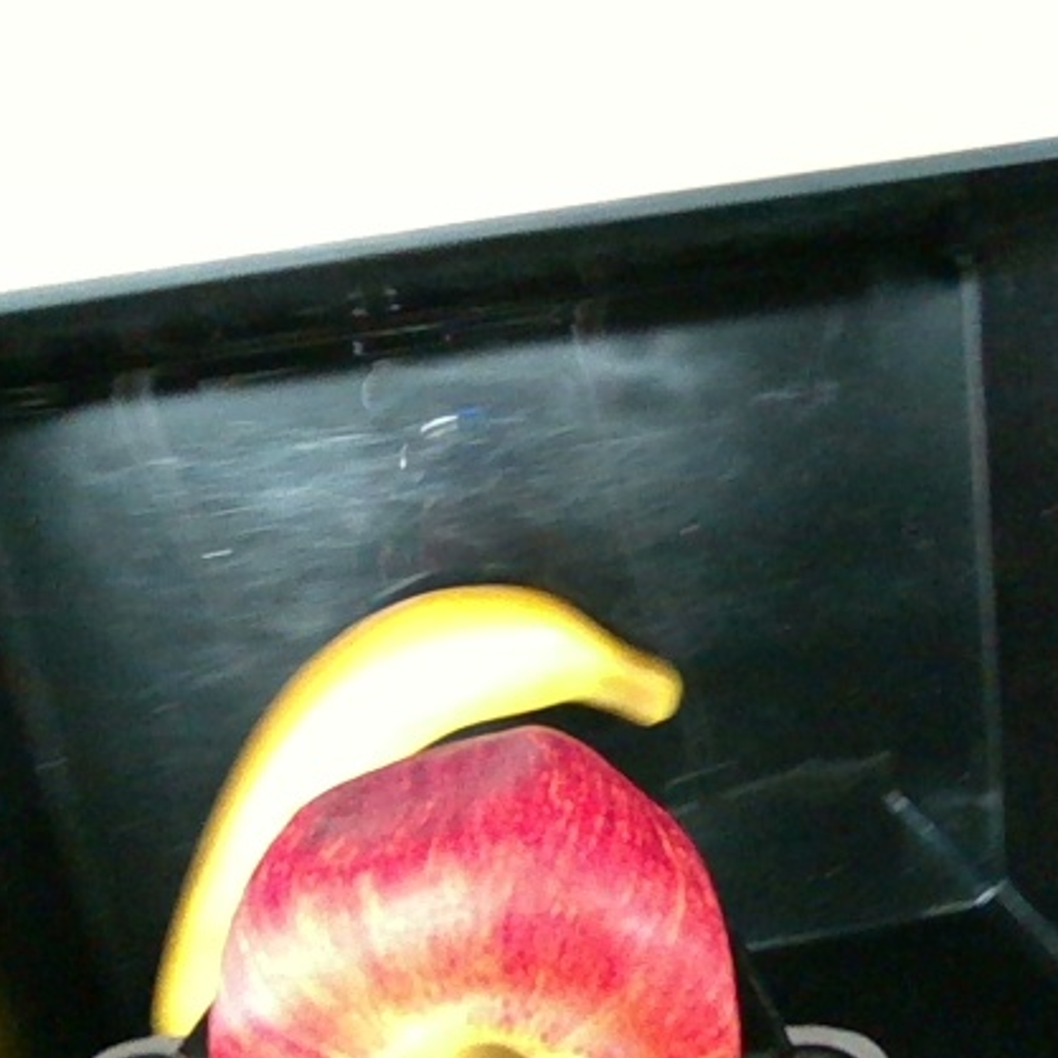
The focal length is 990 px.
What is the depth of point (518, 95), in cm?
27.1
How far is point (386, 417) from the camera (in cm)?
28.6
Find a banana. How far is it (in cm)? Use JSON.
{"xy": [445, 663], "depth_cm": 27.4}
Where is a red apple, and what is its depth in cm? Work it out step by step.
Position in the image: (480, 988)
Edges: (224, 961), (729, 961)
Size in pixels = 729 - 224 = 505 px
Real size: about 5.9 cm
Depth = focal length * real size / size in pixels = 990 * 5.9 / 505 = 11.6 cm
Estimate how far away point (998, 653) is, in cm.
31.6
